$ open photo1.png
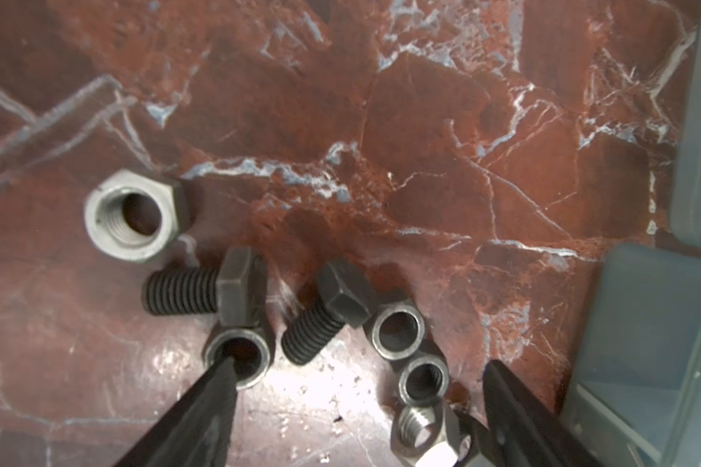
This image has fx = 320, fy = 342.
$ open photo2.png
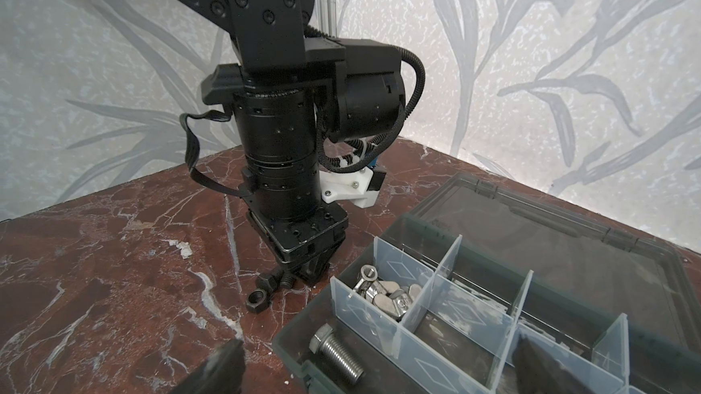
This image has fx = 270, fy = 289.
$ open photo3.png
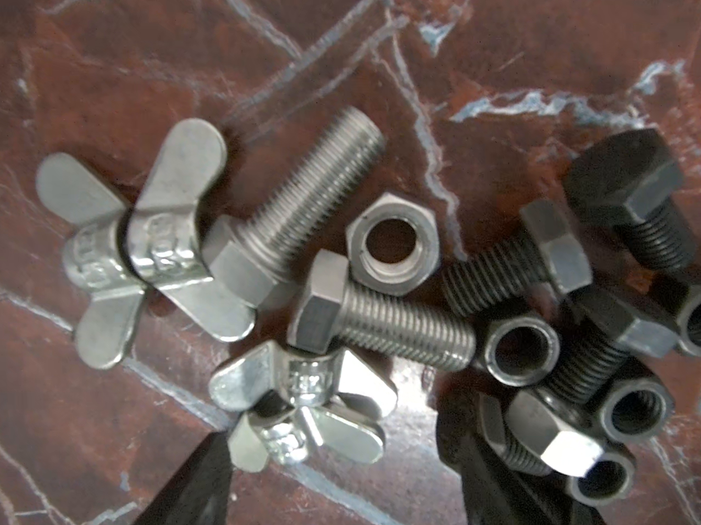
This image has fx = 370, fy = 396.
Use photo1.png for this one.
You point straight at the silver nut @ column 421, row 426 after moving 2.2cm to the right and 3.7cm down.
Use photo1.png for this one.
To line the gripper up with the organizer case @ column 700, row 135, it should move 11.8cm to the right and 5.6cm up.
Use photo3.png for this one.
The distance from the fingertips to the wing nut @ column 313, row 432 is 1.6cm.
